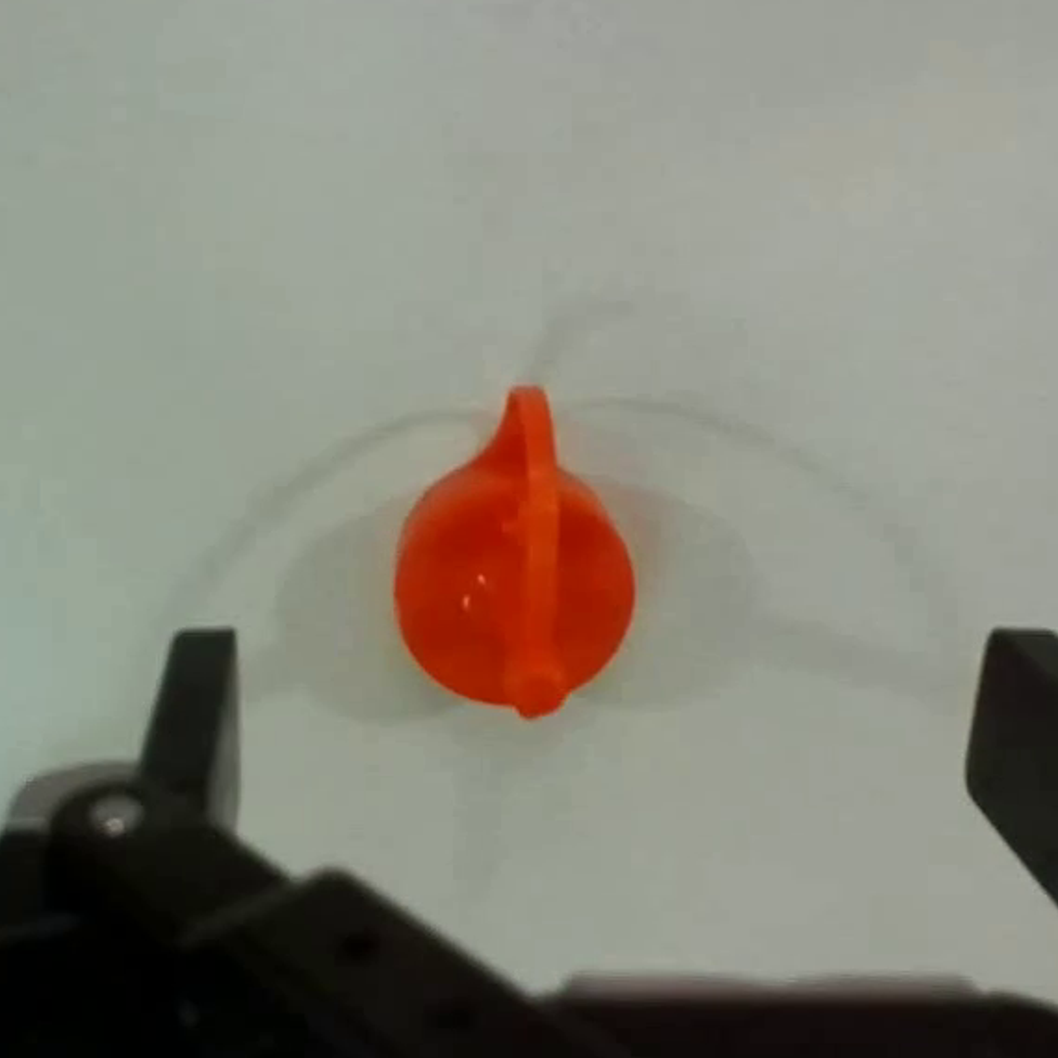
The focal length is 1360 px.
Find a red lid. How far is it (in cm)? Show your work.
Position in the image: (509, 580)
Endpoints: (430, 678), (591, 489)
Size in pixels = √((591 - 430)² + (678 - 489)²) = 248 px
Actual size ≈ 4.2 cm
Depth = focal length × actual size / size in pixels = 1360 × 4.2 / 248 = 23.0 cm
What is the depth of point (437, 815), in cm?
26.3
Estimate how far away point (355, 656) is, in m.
0.253
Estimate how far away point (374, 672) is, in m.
0.254
